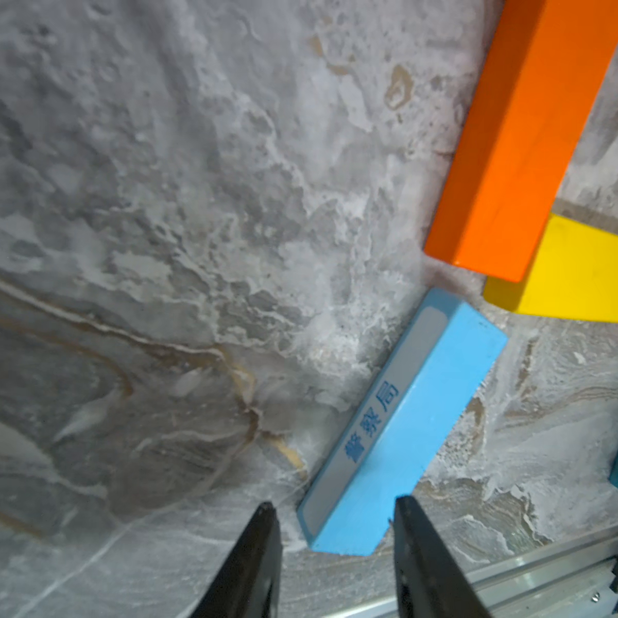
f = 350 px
### The yellow body block at (598, 277) — left of the gripper or not? Write 1 for yes and 0 for no.
0

### What's the approach-axis offset to the orange body block at (553, 44) from the fingertips, in centimetres? Tell me briefly.
About 3.7 centimetres.

### In the wrist camera's image, what's the vertical gap between the light blue leg block at (450, 346) and the gripper's pointing direction, in centimetres? Answer in a sentence.
It's 3.5 centimetres up.

### If you want to line up with the light blue leg block at (450, 346), is it a left or a right move? Tell me briefly.
Hmm, right.

### Looking at the gripper, is the orange body block at (553, 44) off to its left or its right? Answer in a sentence.
I'm going with right.

### Depth reading at the light blue leg block at (450, 346), in centimetres? Tell me briefly.
About 10.2 centimetres.

### Vertical offset of the orange body block at (553, 44) w.r.t. gripper axis, gripper frame. Answer in centimetres. Answer in a sentence.
It's 10.5 centimetres up.

### How far forward along the approach axis does the yellow body block at (598, 277) sit relative to the gripper's fingertips, in centimetres? Tell me briefly.
Something like 5.0 centimetres.

